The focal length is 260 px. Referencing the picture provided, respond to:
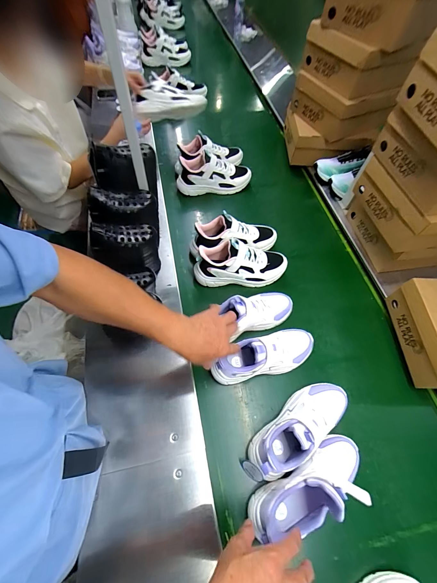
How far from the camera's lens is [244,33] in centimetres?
165.2

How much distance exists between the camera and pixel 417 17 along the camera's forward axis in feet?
2.040

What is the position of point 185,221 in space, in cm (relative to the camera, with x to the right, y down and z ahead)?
(-11.3, -23.7, 85.9)

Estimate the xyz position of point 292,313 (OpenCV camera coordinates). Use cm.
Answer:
(20.2, 5.9, 69.1)

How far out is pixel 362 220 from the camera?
78.1 cm

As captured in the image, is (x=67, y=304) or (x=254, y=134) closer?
(x=67, y=304)

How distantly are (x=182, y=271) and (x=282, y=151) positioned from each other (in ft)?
2.300

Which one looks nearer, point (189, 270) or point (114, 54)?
point (114, 54)

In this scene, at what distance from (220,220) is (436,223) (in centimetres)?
49.5

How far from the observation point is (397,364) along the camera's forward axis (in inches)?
25.73

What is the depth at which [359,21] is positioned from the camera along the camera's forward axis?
2.163 ft

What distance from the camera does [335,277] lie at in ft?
2.534

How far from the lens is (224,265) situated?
0.664 metres

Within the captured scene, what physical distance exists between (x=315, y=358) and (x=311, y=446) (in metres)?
0.227

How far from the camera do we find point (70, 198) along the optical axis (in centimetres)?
98.1

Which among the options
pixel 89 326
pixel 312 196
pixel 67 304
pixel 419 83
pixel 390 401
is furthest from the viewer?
pixel 89 326

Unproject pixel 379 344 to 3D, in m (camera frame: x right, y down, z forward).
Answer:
(0.427, 0.141, 0.677)

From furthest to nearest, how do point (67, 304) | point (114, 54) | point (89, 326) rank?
1. point (89, 326)
2. point (114, 54)
3. point (67, 304)

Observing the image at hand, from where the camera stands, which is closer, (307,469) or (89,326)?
(307,469)

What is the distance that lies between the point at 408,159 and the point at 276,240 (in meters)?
0.354

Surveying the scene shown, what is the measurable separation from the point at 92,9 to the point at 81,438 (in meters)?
1.671

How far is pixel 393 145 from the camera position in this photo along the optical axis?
0.584 metres
